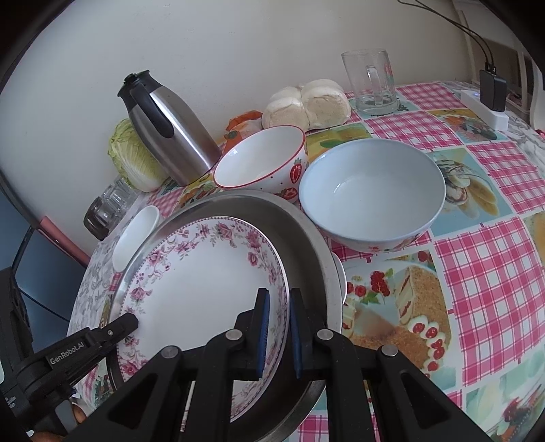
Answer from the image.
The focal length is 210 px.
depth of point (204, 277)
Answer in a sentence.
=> From the lens, point (204, 277) is about 18.3cm away.
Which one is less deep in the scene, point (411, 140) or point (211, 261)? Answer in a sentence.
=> From the camera's viewpoint, the closer of point (411, 140) and point (211, 261) is point (211, 261).
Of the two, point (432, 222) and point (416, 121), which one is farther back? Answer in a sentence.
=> Comparing point (432, 222) with point (416, 121), the object at greater depth is point (416, 121).
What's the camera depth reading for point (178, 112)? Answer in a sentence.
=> The distance between the camera and point (178, 112) comes out to 32.0cm.
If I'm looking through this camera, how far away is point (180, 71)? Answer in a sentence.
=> The distance from the camera to point (180, 71) is 36.5cm.
